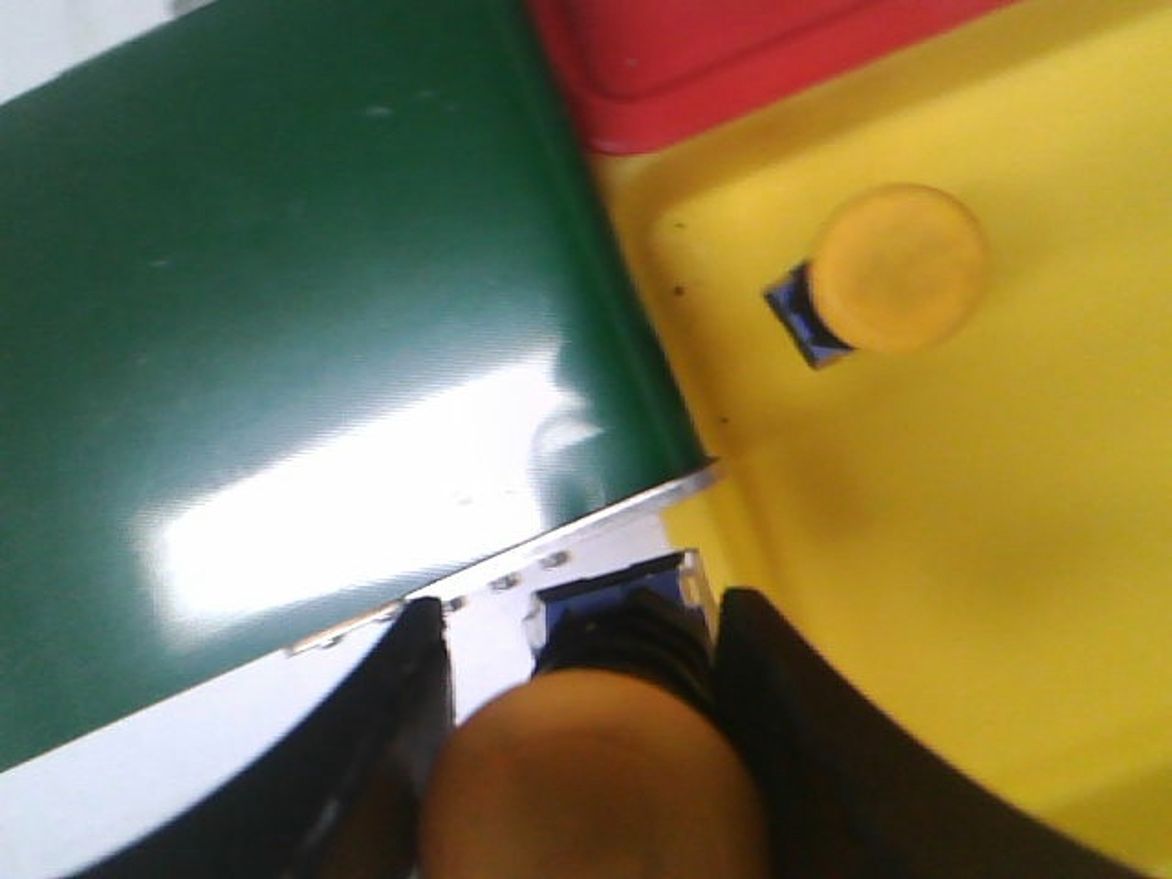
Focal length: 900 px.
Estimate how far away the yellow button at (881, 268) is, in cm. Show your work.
Physical size ≈ 3.8 cm
Edge pixels: (810, 268), (986, 268)
Size in the image = 986 - 810 = 176 px
Depth = focal length × physical size / size in the image = 900 × 3.8 / 176 = 19.4 cm
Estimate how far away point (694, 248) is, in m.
0.28
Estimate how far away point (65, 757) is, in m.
0.30
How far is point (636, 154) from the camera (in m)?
0.25
